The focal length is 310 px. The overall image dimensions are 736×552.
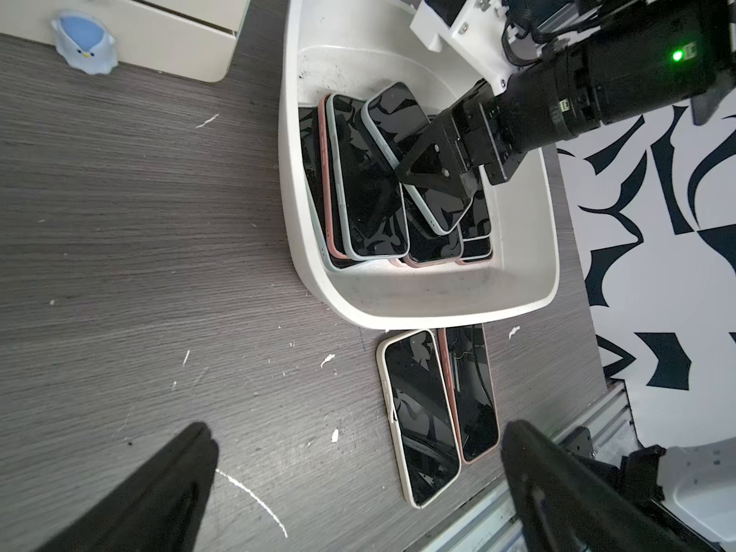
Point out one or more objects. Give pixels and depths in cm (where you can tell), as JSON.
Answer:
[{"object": "cream-white storage box", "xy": [429, 310]}, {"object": "top phone", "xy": [399, 119], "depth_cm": 30.7}]

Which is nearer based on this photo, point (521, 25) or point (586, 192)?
point (521, 25)

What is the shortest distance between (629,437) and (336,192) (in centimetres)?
73.3

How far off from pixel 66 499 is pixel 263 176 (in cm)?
23.4

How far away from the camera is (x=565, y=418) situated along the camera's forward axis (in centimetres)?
50.6

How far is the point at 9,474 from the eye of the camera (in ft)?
0.512

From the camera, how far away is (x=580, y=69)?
0.198 metres

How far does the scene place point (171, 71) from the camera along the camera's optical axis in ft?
0.730

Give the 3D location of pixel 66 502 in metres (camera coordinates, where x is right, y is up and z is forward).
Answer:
(-0.169, -0.119, 0.167)

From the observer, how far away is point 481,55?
0.743 ft

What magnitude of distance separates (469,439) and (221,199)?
347mm

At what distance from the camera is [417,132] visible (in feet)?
1.025

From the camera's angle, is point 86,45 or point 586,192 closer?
point 86,45

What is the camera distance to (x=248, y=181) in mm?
253

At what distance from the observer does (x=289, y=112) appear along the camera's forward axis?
0.197 meters

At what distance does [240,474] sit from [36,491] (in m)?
0.109

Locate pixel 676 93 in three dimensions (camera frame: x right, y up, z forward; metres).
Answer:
(0.178, 0.099, 0.184)

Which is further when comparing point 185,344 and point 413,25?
point 413,25
